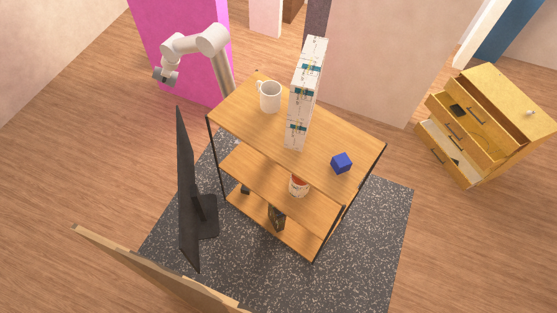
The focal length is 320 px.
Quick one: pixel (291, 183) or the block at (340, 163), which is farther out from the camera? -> pixel (291, 183)
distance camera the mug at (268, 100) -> around 0.98 m
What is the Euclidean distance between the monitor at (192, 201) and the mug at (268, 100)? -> around 0.56 m
